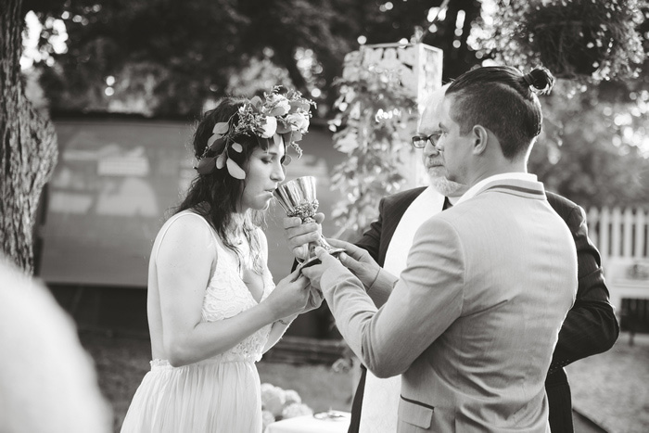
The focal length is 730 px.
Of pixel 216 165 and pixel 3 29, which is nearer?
pixel 216 165

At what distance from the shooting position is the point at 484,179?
213 centimetres

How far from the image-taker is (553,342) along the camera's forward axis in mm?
2133

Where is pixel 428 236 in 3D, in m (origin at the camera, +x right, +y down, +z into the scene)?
(0.28, 0.06, 1.97)

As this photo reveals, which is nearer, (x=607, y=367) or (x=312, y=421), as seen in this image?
(x=312, y=421)

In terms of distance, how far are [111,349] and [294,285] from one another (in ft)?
28.8

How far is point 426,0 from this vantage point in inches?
384

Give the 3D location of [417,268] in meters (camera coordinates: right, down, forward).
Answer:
(0.25, 0.14, 1.95)

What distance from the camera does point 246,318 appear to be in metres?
2.65

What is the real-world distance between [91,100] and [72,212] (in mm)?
4672

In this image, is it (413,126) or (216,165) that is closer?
(216,165)

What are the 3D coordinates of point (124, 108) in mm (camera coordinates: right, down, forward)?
(-4838, -2604, 17609)

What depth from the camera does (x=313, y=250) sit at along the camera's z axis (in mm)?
2693

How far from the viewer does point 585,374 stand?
1027 cm

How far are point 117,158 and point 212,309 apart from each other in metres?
9.01

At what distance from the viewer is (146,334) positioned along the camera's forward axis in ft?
38.2

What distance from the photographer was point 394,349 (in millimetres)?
1967

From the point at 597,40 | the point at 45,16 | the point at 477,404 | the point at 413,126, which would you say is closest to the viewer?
the point at 477,404

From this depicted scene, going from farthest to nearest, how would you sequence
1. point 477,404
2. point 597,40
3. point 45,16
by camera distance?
point 45,16
point 597,40
point 477,404

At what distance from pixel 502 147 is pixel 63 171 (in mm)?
10148

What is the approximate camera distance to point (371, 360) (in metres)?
2.02

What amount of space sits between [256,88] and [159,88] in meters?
1.78

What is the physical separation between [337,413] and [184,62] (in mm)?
8082
